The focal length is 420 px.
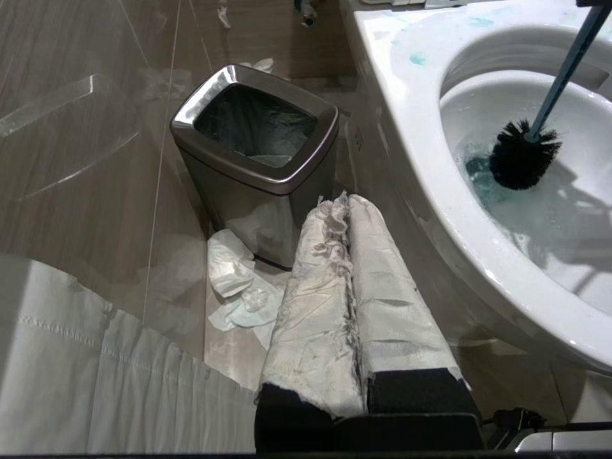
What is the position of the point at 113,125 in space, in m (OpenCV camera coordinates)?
(-0.222, -0.120, 0.482)

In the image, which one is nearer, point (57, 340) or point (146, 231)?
point (57, 340)

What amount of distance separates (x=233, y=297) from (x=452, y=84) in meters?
0.52

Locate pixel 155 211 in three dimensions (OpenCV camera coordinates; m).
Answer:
(-0.213, -0.026, 0.594)

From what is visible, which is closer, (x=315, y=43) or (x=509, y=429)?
(x=509, y=429)

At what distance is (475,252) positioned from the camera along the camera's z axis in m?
0.38

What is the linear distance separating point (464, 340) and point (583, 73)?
0.47 metres

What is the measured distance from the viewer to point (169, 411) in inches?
11.54

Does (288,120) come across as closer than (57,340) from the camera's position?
No

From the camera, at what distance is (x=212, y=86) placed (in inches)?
26.37

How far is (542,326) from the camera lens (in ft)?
1.15

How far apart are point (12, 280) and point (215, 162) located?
0.46 metres

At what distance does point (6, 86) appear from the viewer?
0.32 m

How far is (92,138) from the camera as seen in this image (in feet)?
1.43

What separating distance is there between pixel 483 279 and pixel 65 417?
0.33m

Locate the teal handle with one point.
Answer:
(563, 69)

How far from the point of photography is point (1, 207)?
0.983ft

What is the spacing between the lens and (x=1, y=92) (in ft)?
1.03
